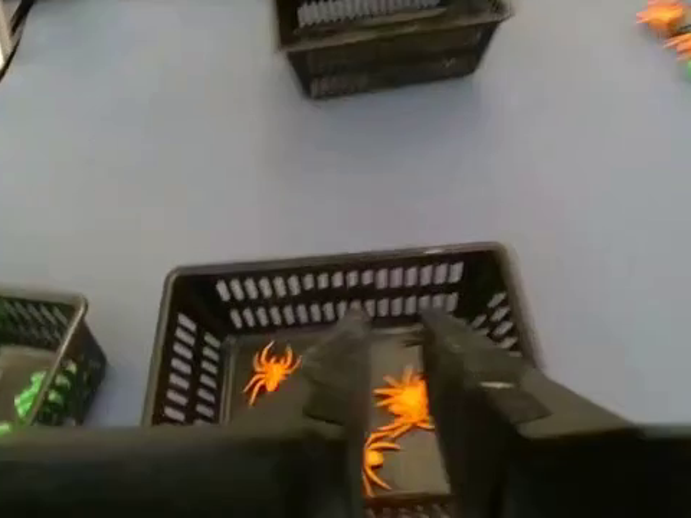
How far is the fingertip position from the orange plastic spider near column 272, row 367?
Around 14.3 centimetres to the orange plastic spider near column 272, row 367.
